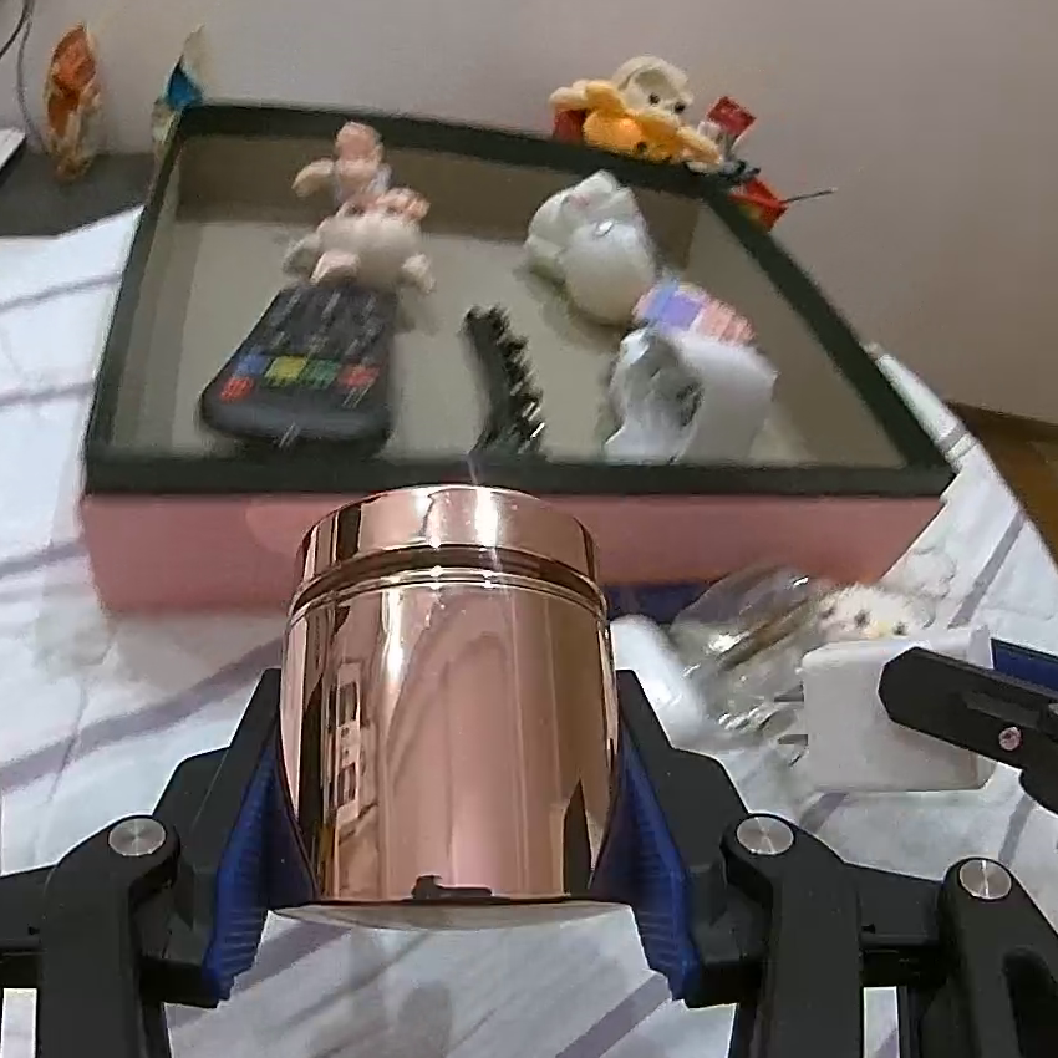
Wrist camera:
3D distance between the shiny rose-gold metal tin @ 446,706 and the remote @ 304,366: 13 centimeters
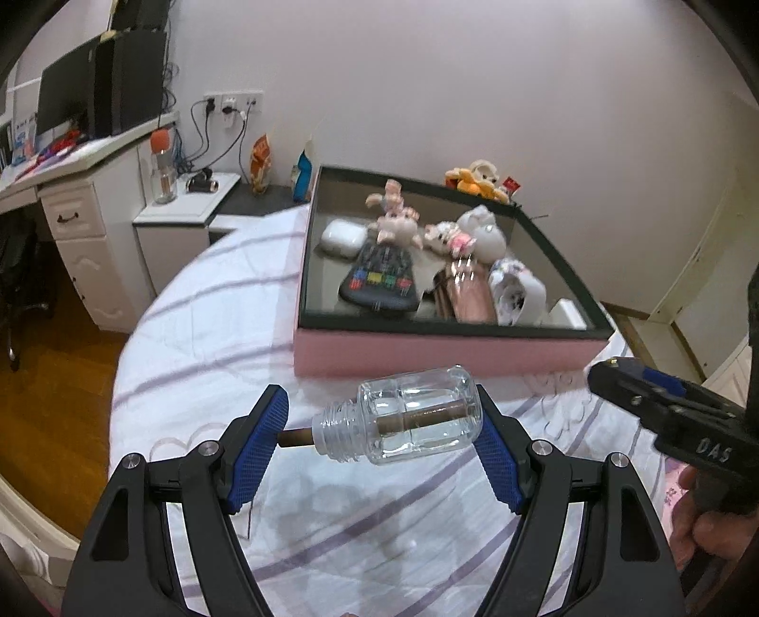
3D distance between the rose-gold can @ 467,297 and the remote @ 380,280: 7 centimeters
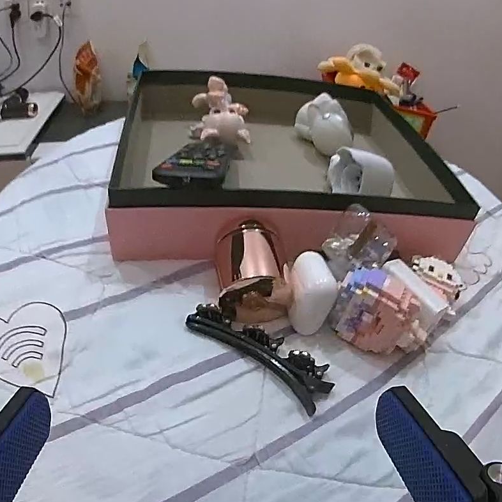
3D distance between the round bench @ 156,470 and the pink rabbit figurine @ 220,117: 30 centimeters
